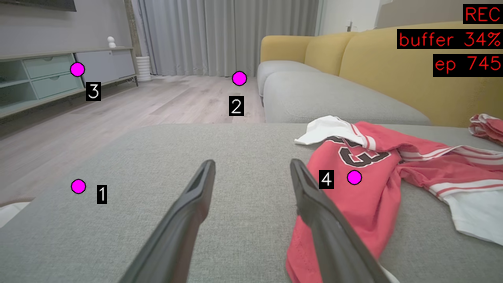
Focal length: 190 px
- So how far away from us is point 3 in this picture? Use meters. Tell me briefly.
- Looks like 1.66 metres.
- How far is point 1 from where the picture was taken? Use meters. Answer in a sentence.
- It's 0.27 metres away.
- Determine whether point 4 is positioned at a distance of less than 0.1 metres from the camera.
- No.
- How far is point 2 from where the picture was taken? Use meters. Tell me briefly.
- Estimated at 3.31 metres.
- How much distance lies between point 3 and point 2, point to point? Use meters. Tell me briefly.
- Around 2.19 metres.
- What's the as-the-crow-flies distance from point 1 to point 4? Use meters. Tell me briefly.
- Just about 0.38 metres.
